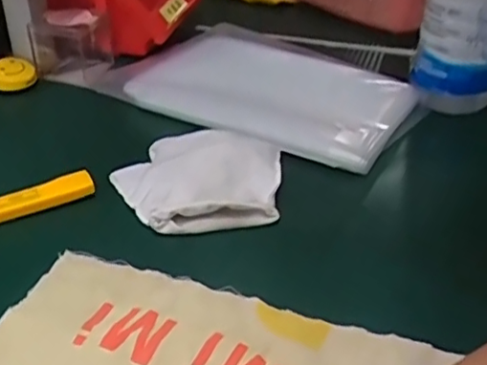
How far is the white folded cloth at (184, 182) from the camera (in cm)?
43.3
